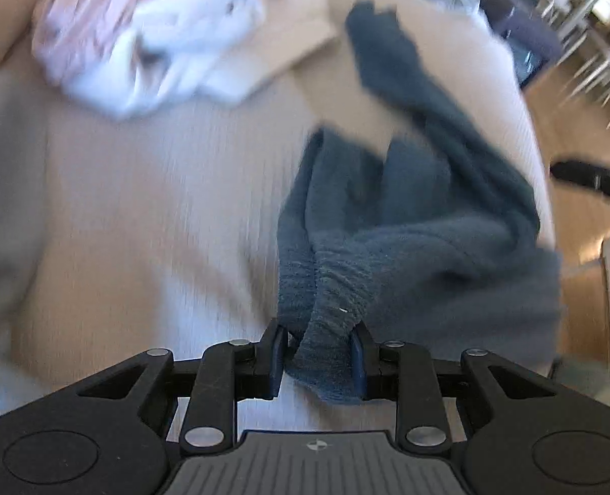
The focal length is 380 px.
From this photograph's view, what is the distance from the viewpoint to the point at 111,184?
0.22 meters

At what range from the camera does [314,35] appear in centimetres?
31.0

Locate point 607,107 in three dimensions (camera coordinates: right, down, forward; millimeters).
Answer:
(2513, -1162, 2244)

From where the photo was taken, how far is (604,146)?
184.5cm

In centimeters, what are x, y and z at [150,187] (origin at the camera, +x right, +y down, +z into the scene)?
(-10.2, -3.9, 23.4)

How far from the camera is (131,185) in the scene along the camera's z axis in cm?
22.9

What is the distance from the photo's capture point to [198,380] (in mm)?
82

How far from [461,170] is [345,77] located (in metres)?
0.14

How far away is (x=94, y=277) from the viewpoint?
199 millimetres

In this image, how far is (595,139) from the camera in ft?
5.89

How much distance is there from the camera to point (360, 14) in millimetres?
340

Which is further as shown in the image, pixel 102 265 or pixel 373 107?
pixel 373 107

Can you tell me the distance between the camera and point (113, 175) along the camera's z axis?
226mm

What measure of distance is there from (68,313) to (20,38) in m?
0.23

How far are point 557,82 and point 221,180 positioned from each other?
2.65m

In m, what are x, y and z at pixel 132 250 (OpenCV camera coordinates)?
(-0.105, 0.002, 0.214)

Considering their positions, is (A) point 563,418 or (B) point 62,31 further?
(B) point 62,31

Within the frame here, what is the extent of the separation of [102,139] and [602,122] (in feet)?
10.10

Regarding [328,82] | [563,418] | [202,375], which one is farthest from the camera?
[328,82]

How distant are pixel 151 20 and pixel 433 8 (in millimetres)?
441

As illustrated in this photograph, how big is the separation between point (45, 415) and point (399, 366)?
0.08m

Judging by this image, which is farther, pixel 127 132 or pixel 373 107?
pixel 373 107

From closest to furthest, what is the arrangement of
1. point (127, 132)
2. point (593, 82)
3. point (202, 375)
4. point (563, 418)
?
point (563, 418), point (202, 375), point (127, 132), point (593, 82)
